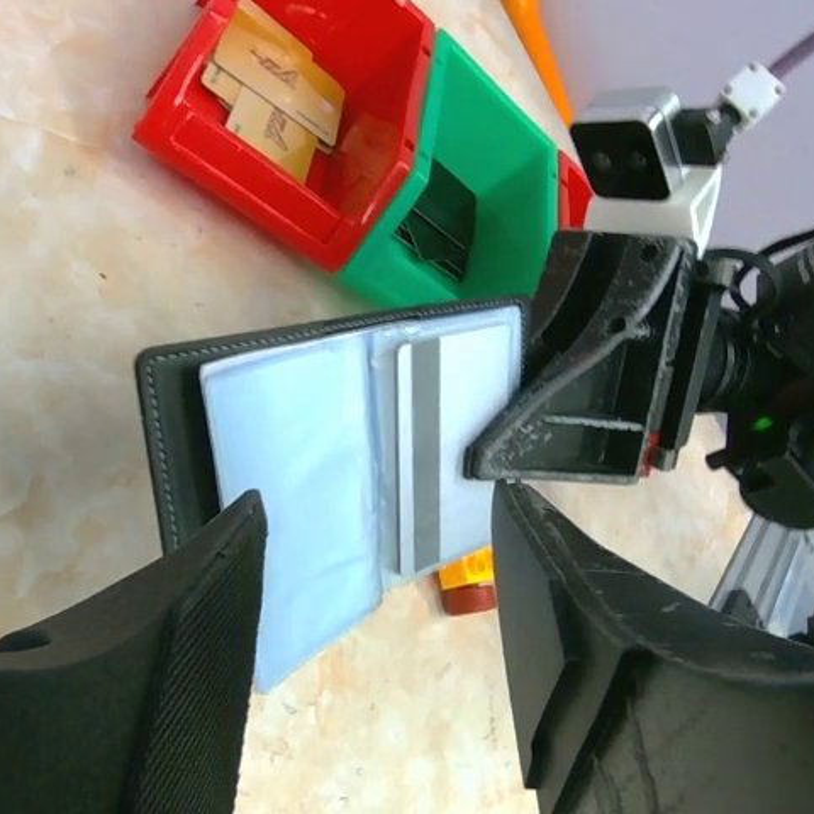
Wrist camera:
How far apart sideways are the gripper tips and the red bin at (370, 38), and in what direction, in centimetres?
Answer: Left: 1.3 cm.
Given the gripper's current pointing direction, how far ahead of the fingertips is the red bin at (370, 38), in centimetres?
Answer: ~39.3 cm.
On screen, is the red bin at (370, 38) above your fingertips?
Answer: Yes.
